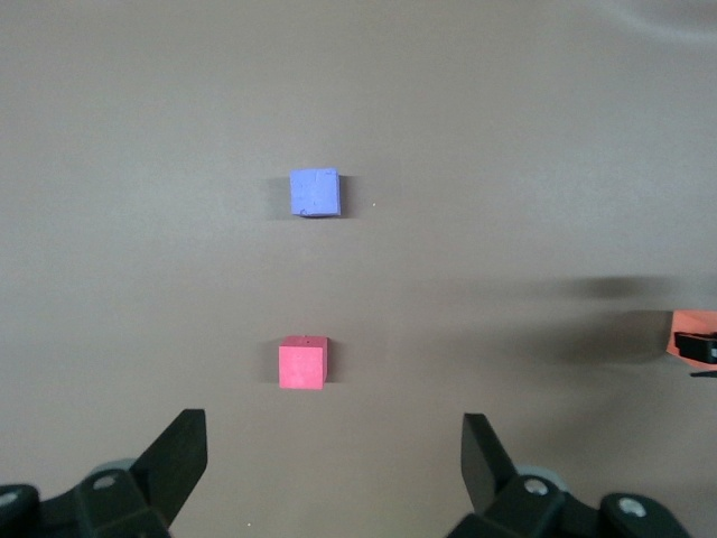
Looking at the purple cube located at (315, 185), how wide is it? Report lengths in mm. ~62mm
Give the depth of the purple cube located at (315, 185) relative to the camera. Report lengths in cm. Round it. ~57cm
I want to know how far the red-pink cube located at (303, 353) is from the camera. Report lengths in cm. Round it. ~59cm
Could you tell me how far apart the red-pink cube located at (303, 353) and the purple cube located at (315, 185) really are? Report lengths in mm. ~226mm
